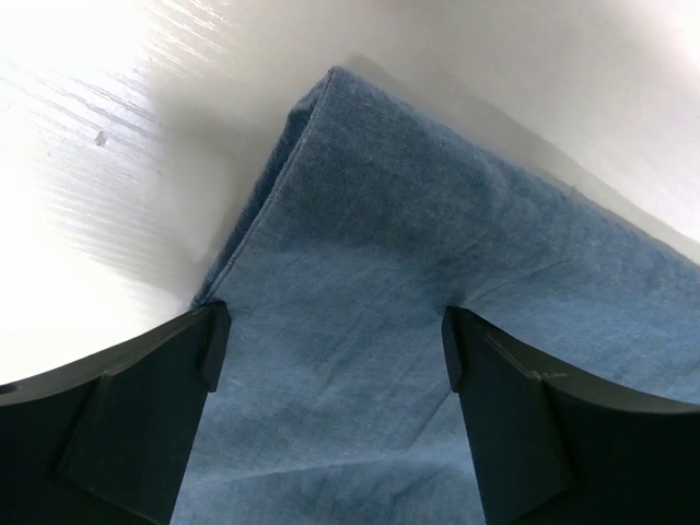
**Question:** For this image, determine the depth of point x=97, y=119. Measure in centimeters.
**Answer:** About 10.2 centimeters

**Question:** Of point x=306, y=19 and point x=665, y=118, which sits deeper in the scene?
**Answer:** Point x=665, y=118

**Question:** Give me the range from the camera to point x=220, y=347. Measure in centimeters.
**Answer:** About 14.1 centimeters

